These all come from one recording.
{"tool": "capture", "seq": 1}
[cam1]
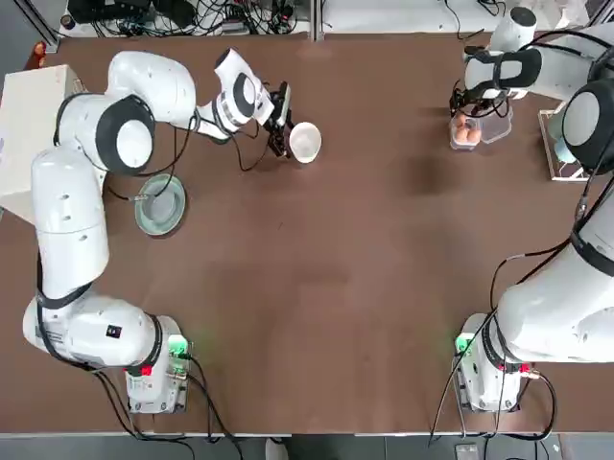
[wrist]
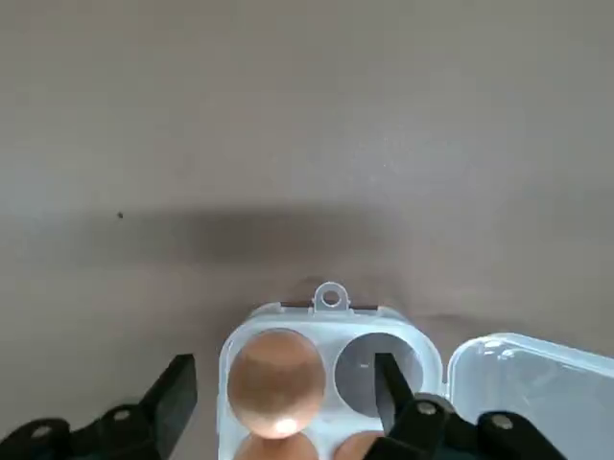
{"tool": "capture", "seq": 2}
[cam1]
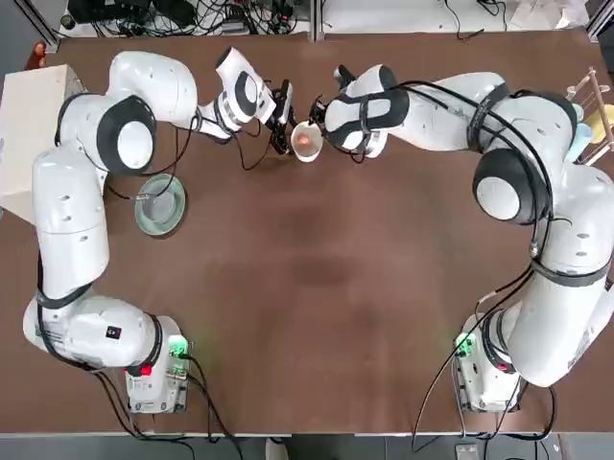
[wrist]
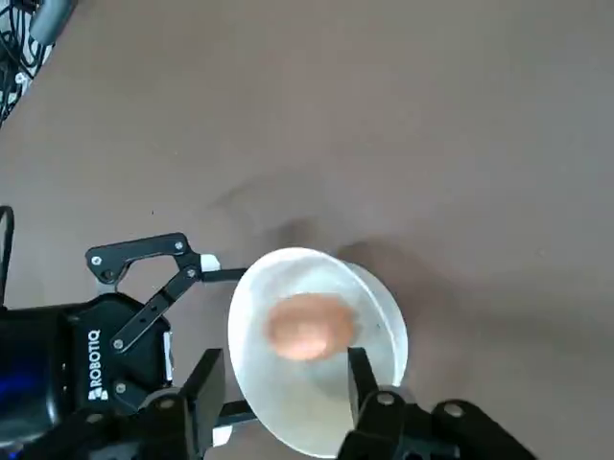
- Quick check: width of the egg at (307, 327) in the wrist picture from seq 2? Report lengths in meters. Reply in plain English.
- The breadth of the egg at (307, 327) in the wrist picture from seq 2 is about 0.054 m.
